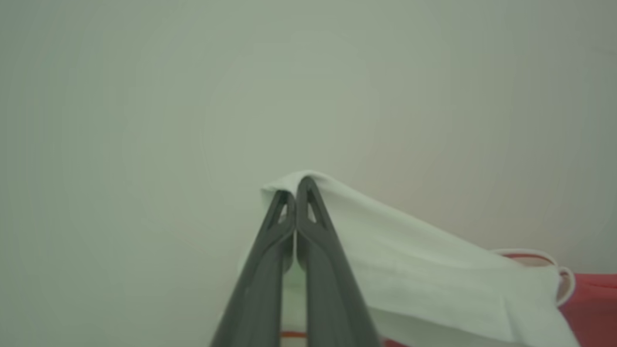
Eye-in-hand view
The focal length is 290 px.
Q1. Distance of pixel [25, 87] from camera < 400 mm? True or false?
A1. true

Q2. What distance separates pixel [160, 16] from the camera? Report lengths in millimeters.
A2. 237

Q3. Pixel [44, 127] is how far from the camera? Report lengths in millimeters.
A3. 178

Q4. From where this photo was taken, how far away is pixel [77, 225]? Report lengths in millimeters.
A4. 183

